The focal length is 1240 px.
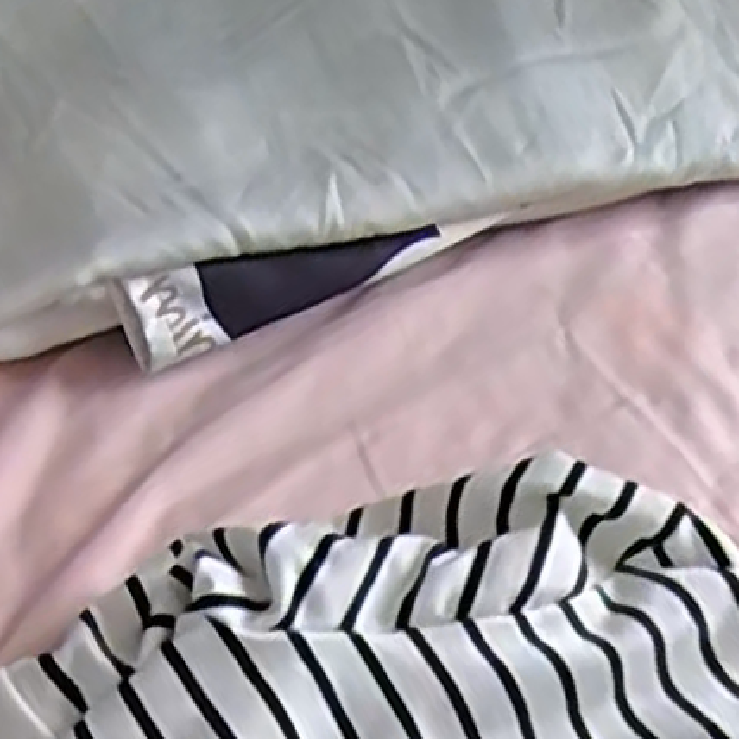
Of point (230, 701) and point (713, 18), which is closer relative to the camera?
point (230, 701)

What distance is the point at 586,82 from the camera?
0.651m

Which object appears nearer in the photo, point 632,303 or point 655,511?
point 655,511

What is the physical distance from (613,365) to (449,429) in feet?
0.306

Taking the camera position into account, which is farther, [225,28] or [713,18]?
[713,18]

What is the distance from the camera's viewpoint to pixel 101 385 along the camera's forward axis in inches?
20.61

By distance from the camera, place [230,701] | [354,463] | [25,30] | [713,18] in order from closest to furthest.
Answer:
1. [230,701]
2. [354,463]
3. [25,30]
4. [713,18]

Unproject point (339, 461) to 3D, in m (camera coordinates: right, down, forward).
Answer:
(-0.013, 0.038, 0.515)

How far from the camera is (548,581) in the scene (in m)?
0.439

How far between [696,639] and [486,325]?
7.80 inches

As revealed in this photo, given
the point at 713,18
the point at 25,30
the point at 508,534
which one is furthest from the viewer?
the point at 713,18

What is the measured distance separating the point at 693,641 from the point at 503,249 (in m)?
0.254

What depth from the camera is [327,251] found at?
1.837 ft

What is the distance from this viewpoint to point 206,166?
21.11 inches

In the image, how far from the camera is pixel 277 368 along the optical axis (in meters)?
0.547

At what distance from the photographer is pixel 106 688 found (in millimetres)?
393

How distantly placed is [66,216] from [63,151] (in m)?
0.035

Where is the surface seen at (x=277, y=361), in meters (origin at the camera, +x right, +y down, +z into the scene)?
(-0.041, -0.003, 0.550)

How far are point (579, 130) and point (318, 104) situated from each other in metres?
0.134

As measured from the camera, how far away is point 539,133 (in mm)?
617

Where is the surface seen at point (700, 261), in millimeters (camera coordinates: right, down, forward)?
(171, -56, 652)

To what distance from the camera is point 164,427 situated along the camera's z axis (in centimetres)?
51.0

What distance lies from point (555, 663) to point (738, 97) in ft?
1.274
